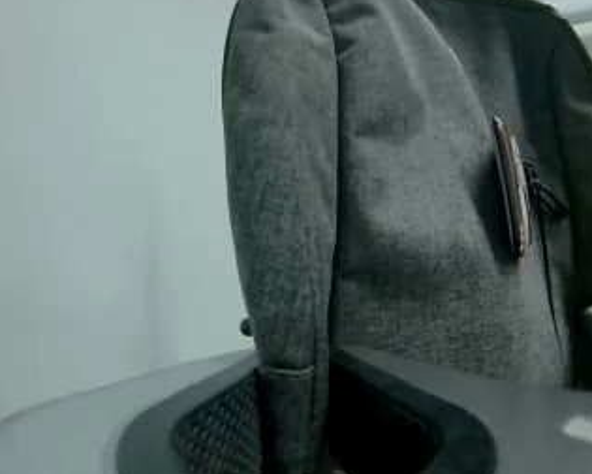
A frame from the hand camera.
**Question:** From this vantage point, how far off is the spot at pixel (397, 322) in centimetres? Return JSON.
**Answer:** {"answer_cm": 11.6}

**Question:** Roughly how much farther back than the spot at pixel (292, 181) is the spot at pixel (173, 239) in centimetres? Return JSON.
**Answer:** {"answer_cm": 85.9}

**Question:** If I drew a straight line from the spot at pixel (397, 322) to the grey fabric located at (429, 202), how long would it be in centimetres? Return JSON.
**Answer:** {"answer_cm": 5.6}

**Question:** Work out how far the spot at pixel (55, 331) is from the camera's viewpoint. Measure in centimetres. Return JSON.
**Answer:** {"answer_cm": 64.8}

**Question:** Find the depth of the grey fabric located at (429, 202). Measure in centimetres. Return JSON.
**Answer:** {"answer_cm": 12.3}

